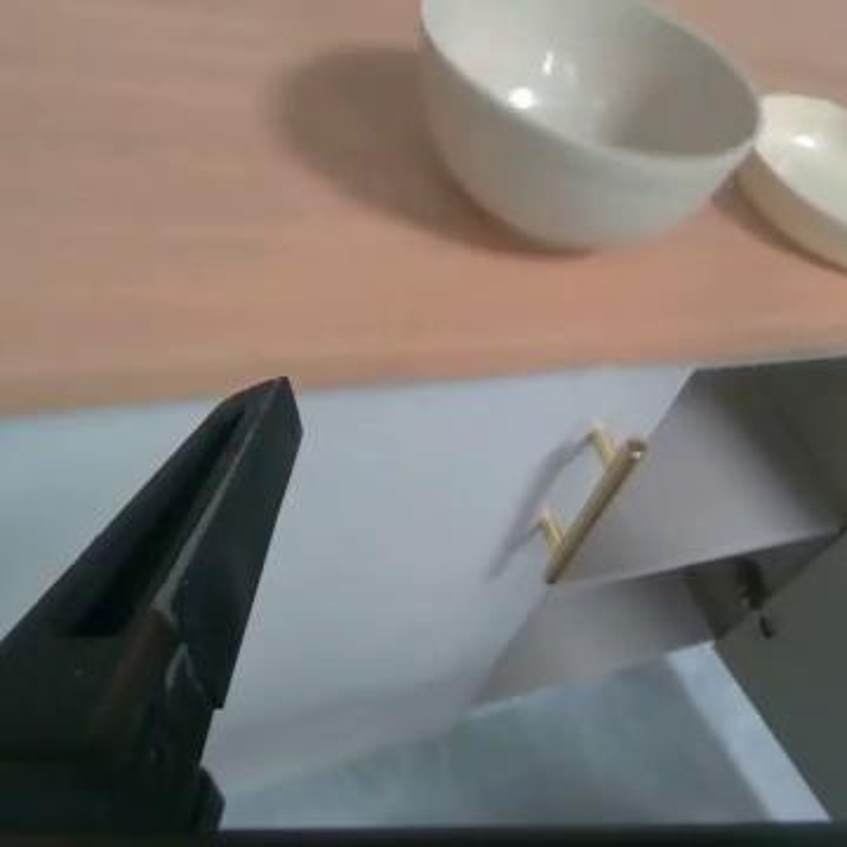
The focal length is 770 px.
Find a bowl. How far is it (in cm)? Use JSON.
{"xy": [591, 107], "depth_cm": 35.0}
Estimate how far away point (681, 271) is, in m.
0.341
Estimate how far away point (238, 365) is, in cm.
24.1
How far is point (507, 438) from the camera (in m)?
0.359
